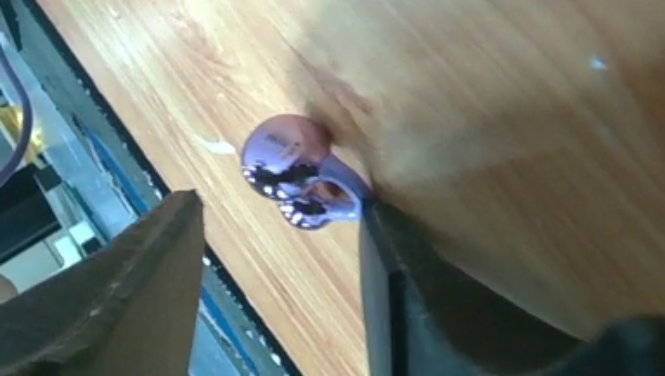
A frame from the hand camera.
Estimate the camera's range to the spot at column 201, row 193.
From where the picture was taken, the spot at column 201, row 193 is about 28.5 centimeters away.
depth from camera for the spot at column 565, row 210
Relative to the camera, the spot at column 565, row 210 sits at a depth of 10.0 centimeters.
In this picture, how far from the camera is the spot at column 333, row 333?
Judging by eye, the spot at column 333, row 333 is 23.9 centimeters from the camera.
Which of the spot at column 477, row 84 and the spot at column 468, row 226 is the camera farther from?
Between the spot at column 477, row 84 and the spot at column 468, row 226, the one lying at greater depth is the spot at column 468, row 226.
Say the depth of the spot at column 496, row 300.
Along the camera's viewing axis, the spot at column 496, row 300 is 9.2 centimeters out.
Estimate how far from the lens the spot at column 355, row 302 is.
From where the picture was taken, the spot at column 355, row 302 is about 20.1 centimeters away.
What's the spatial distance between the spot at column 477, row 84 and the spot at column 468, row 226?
From the spot at column 477, row 84 to the spot at column 468, row 226 it is 3.3 centimeters.
